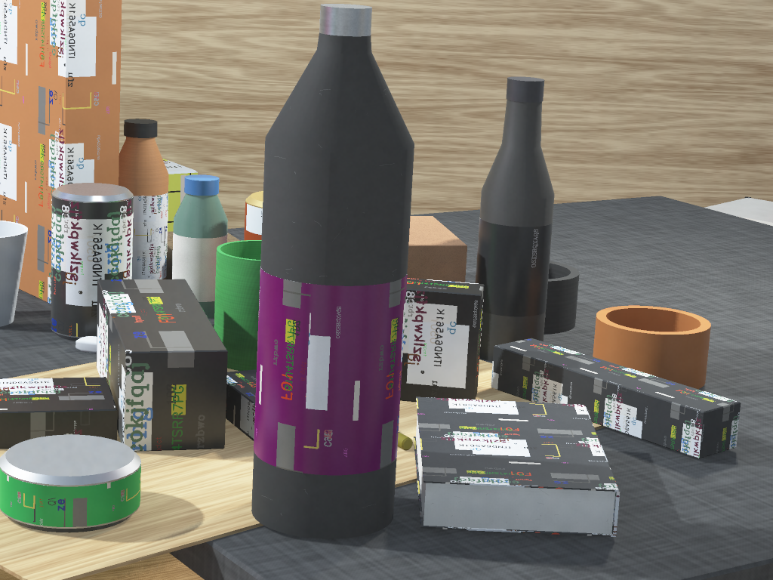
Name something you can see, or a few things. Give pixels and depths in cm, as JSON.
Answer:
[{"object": "can", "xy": [87, 251], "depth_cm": 143.7}, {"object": "bottle", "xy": [199, 238], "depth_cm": 153.4}]

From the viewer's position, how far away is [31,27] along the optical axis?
1.545m

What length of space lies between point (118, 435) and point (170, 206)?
2.201 m

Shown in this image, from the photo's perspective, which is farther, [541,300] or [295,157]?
[541,300]

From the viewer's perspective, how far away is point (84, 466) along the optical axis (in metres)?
1.056

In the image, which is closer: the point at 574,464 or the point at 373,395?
the point at 373,395

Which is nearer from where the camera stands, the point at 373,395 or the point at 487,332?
the point at 373,395

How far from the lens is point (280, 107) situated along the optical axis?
3.795 metres

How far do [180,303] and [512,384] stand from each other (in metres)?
0.263

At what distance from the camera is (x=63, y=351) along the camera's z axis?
142.8cm

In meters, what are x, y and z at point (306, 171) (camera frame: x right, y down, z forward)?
(-0.046, -0.068, 1.010)

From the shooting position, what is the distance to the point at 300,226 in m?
1.018

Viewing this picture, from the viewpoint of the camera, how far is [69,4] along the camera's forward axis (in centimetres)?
149.2

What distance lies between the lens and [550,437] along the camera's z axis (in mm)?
1172

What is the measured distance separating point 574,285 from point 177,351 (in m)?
0.495

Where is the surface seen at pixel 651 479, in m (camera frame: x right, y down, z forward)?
(0.179, 0.128, 1.201)

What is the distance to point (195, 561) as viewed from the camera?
1067 millimetres

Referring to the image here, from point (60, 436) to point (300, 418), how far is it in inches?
6.53
